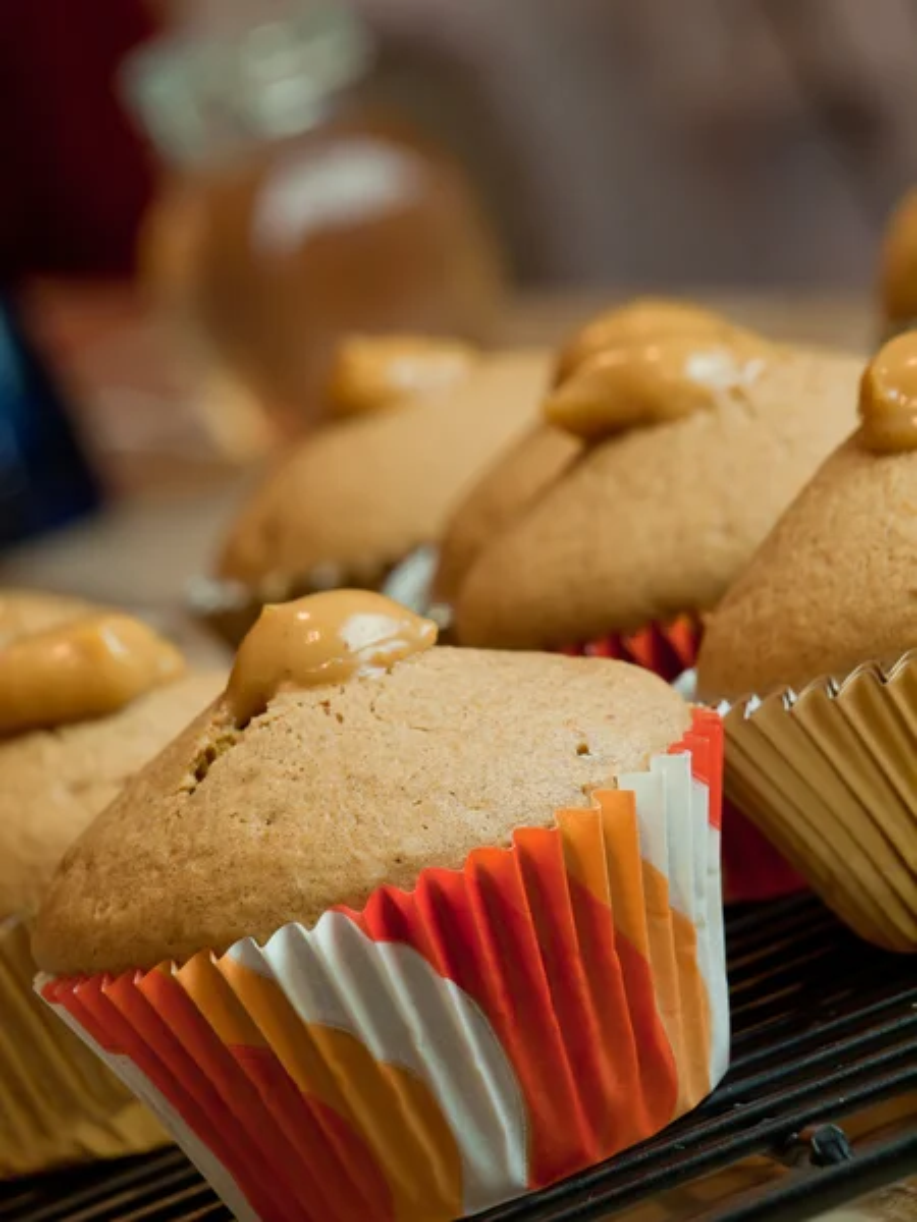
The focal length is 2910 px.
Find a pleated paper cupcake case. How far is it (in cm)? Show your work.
Location: (451, 1019)
Edge pixels: (164, 1117), (720, 915)
Apparent size = √((720 − 164)² + (1117 − 915)²) = 592 px
Actual size ≈ 5.9 cm
Depth = focal length × actual size / apparent size = 2910 × 5.9 / 592 = 29.0 cm
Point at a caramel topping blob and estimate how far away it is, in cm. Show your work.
Location: (655, 381)
Edge pixels: (545, 414), (769, 349)
Apparent size = √((769 − 545)² + (414 − 349)²) = 233 px
Actual size ≈ 2.8 cm
Depth = focal length × actual size / apparent size = 2910 × 2.8 / 233 = 35.0 cm
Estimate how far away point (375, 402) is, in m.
0.442
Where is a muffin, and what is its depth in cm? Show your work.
Location: (402, 921)
Edge pixels: (41, 988), (714, 860)
Apparent size = √((714 − 41)² + (988 − 860)²) = 685 px
Actual size ≈ 6.8 cm
Depth = focal length × actual size / apparent size = 2910 × 6.8 / 685 = 28.9 cm
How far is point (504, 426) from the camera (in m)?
0.437
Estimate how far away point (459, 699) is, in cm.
29.1
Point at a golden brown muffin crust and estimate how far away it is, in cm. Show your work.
Location: (347, 801)
Edge pixels: (41, 917), (659, 679)
Apparent size = √((659 − 41)² + (917 − 679)²) = 662 px
Actual size ≈ 6.5 cm
Depth = focal length × actual size / apparent size = 2910 × 6.5 / 662 = 28.6 cm
